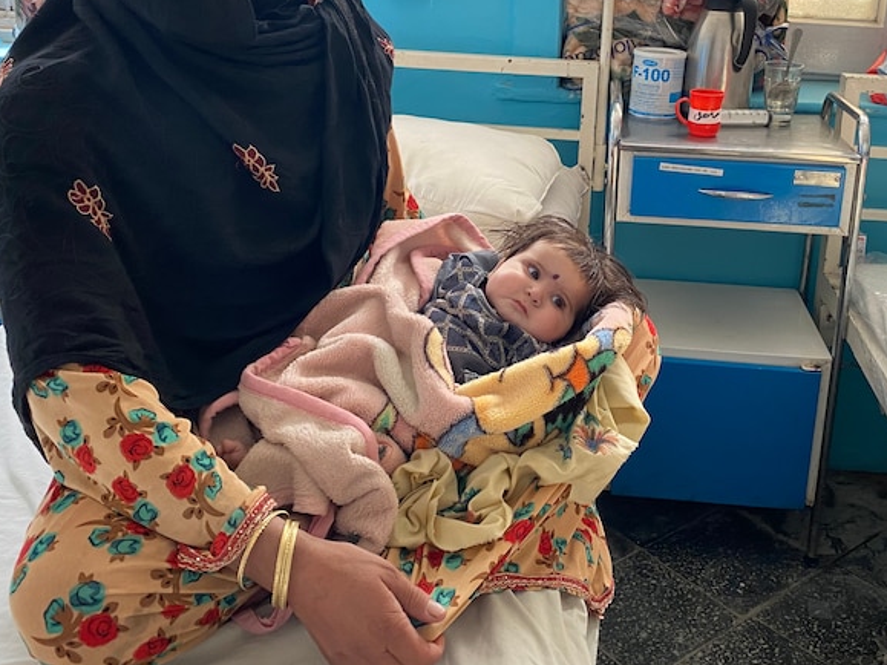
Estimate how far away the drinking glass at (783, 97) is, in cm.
226.4
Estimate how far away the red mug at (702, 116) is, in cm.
208.0
